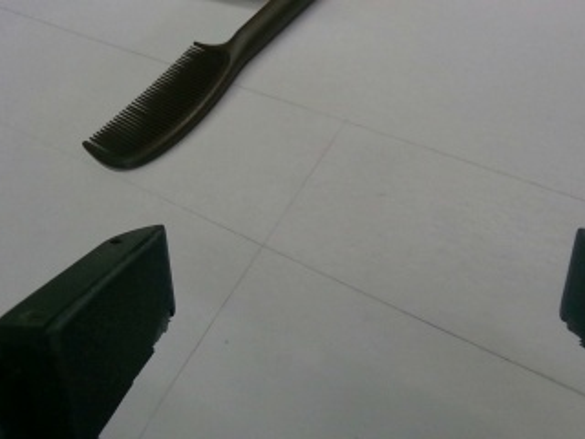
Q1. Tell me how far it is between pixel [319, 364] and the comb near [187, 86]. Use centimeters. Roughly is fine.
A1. about 19 cm

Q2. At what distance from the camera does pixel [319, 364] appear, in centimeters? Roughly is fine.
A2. about 17 cm

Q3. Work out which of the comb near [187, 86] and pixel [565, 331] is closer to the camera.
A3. pixel [565, 331]

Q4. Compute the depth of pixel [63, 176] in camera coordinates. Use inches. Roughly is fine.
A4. about 10 in

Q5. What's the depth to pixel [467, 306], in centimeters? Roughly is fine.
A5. about 17 cm

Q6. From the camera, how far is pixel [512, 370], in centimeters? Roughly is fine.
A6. about 16 cm

